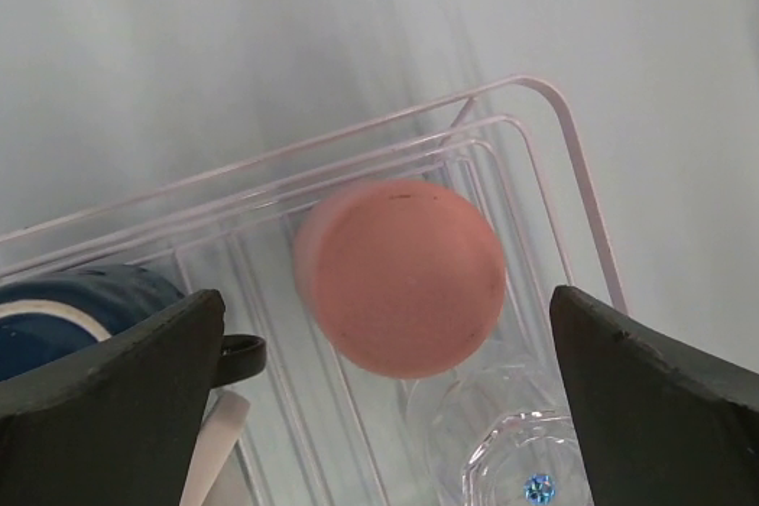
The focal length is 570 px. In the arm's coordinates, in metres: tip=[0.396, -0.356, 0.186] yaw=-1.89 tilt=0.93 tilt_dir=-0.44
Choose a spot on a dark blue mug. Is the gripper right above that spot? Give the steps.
Dark blue mug: at (19, 327)
Going straight down, the gripper lands at: (376, 296)
Offset right in the picture ≈ -0.121 m
Offset up in the picture ≈ -0.014 m
Picture right, in the arm's axes = (cos(yaw), sin(yaw)) = (cos(-1.89), sin(-1.89)) = (-0.314, -0.949)
Picture up, in the arm's axes = (-sin(yaw), cos(yaw)) = (0.949, -0.314)
Move = offset right × picture right + offset up × picture up = -0.121 × (-0.314, -0.949) + (-0.014) × (0.949, -0.314) = (0.025, 0.119) m
New position = tip + move = (0.396, -0.356) + (0.025, 0.119) = (0.421, -0.237) m
Length of the move = √(0.025² + 0.119²) = 0.122 m
Lined up (within 0.02 m)? 0.122 ≥ 0.02, so no
